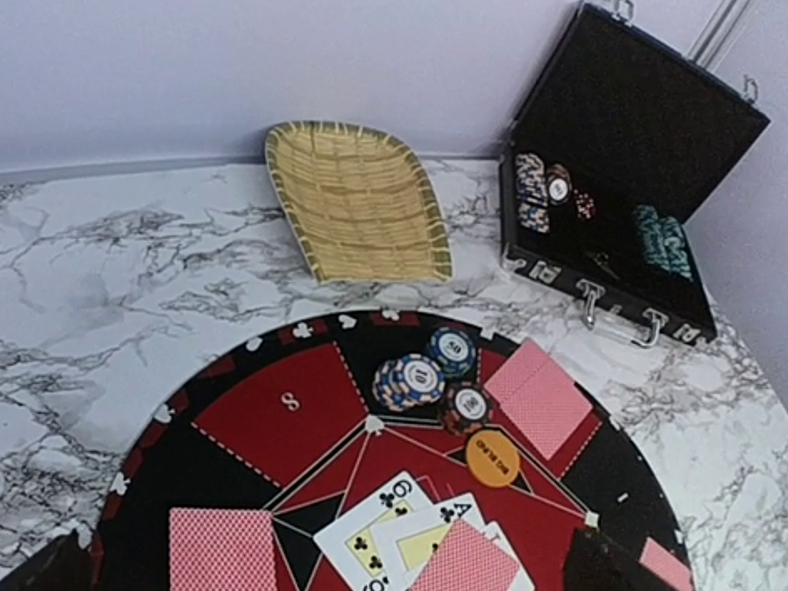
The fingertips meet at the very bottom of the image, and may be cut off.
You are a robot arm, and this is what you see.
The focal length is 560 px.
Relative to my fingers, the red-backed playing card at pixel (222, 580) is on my left.
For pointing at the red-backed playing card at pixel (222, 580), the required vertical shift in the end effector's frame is down.
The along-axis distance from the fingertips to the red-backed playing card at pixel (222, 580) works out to 13.5 cm.
